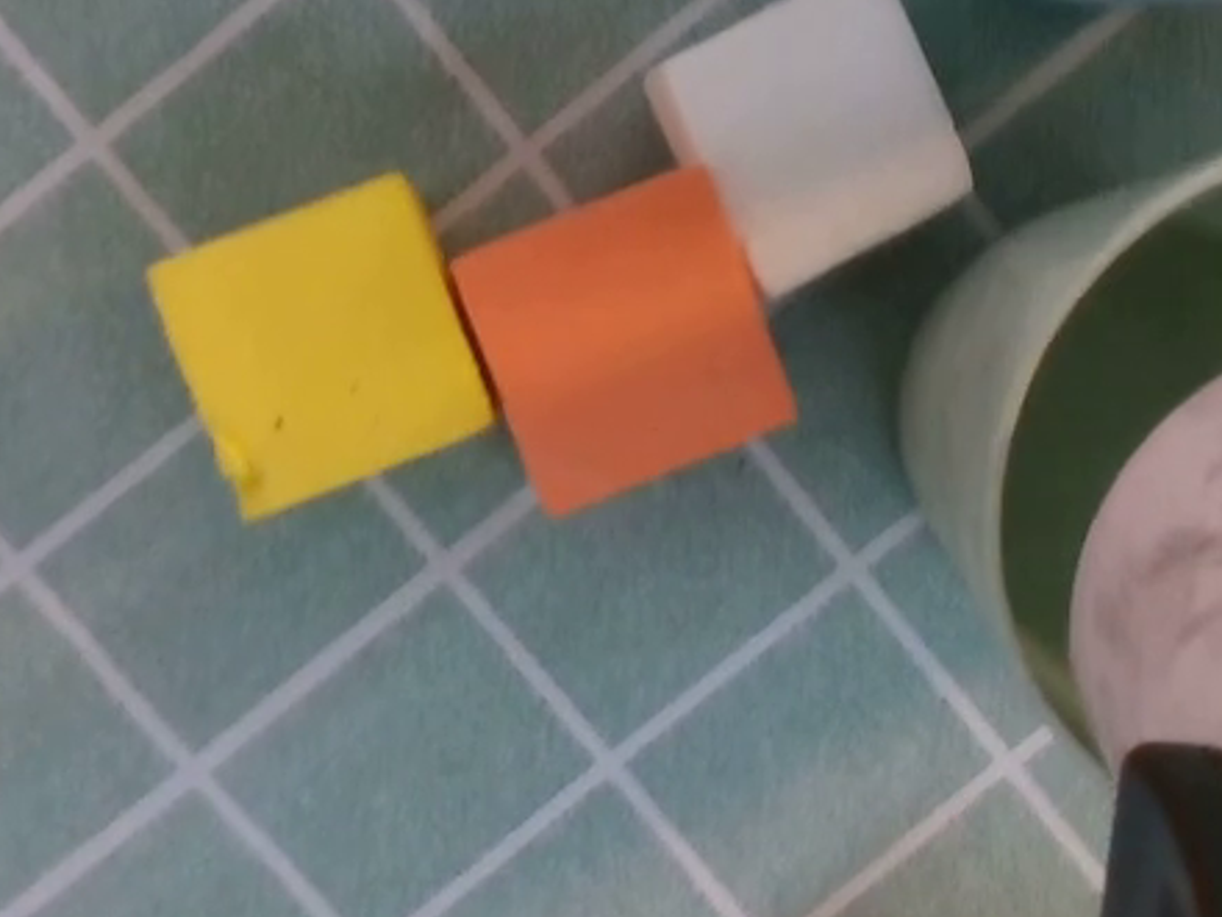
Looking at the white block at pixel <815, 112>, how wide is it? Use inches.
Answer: 1.3 inches
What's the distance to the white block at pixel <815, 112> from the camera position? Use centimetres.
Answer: 22.9 centimetres
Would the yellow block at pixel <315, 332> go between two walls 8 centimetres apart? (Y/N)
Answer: Y
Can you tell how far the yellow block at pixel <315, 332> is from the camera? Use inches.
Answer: 8.6 inches
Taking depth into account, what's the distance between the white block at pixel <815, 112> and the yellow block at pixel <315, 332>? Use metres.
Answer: 0.073 metres
